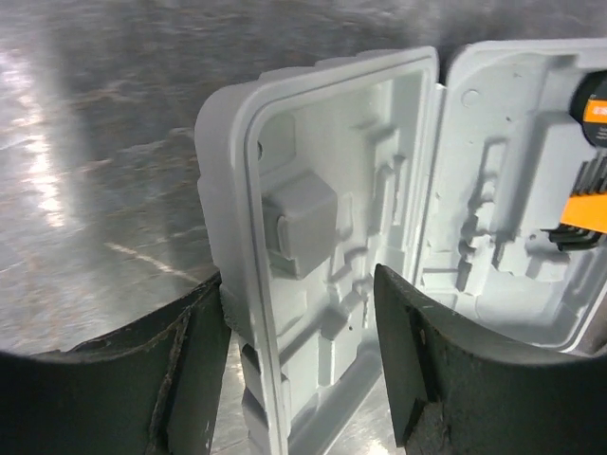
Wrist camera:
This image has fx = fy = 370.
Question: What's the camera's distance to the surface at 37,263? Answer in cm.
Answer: Depth: 14.4 cm.

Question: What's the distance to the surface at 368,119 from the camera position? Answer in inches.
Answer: That's 6.2 in.

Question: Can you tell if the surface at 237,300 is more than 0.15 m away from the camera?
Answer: No

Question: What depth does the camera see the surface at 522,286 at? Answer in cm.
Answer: I'd say 25.4 cm.

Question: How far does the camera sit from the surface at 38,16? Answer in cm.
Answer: Roughly 11.1 cm.

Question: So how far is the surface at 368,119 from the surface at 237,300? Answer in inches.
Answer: About 3.6 in apart.

